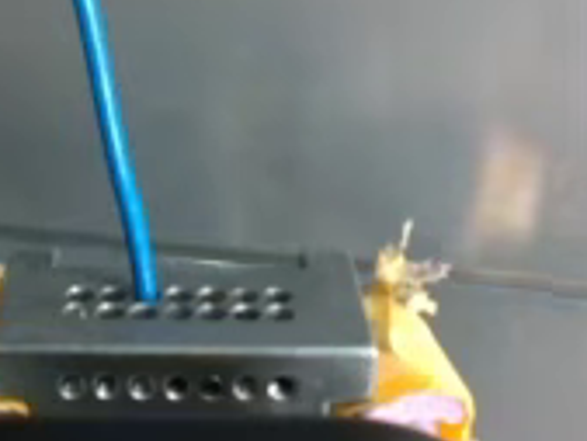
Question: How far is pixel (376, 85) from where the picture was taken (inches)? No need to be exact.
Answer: 9 in

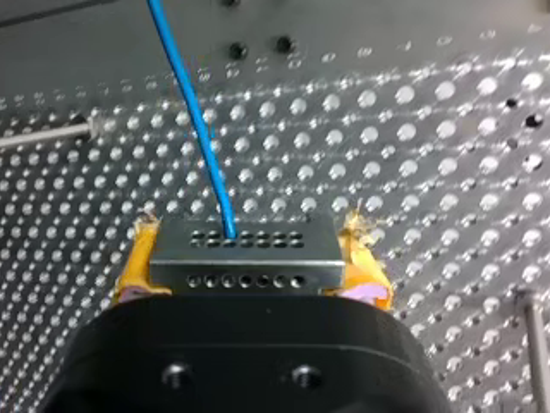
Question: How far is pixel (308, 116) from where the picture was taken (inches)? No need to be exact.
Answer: 12 in

